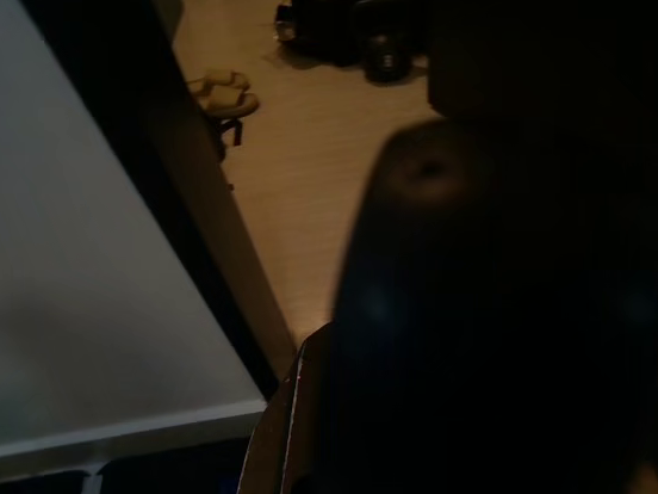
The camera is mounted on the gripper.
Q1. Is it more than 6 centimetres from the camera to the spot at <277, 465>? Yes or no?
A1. Yes.

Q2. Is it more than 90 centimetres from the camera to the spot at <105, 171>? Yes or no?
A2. No.

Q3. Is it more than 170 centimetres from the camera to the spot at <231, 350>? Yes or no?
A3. No.

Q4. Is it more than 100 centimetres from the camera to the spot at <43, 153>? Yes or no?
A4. No.

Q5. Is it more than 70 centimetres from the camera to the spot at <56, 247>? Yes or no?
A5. No.

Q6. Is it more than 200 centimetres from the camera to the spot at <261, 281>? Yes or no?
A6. No.

